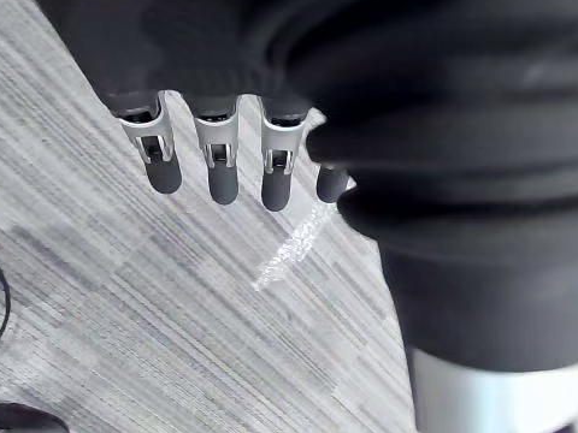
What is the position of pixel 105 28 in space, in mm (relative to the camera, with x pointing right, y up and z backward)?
(-36, 36, -70)

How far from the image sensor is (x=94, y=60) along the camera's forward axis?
82 millimetres

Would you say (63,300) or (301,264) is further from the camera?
(301,264)

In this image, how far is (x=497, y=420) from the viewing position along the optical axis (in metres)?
0.056

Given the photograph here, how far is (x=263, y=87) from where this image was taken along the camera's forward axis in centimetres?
8.2

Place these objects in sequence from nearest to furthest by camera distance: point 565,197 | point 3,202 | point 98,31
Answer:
point 565,197, point 98,31, point 3,202

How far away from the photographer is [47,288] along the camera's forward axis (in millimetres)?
497

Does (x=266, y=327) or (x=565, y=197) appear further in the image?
(x=266, y=327)

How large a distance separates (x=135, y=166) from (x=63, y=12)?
522 mm

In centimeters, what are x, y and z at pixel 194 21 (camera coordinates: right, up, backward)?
(-1.7, 3.4, -6.5)

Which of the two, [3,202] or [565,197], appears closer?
[565,197]

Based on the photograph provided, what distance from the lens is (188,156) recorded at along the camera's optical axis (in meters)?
0.583

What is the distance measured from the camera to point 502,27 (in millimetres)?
41

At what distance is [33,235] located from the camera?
49.3 centimetres

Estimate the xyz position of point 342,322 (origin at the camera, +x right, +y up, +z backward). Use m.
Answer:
(0.106, -0.213, -0.716)

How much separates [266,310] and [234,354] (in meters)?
0.093

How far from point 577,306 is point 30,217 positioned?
0.600 m

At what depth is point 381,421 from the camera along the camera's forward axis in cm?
76.1

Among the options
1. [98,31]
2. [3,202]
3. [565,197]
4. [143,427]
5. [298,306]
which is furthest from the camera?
[298,306]

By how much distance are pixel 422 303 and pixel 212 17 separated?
6.0 cm

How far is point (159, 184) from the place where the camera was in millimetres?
165

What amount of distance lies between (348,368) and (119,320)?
449 mm

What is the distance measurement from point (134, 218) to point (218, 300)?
0.192 m
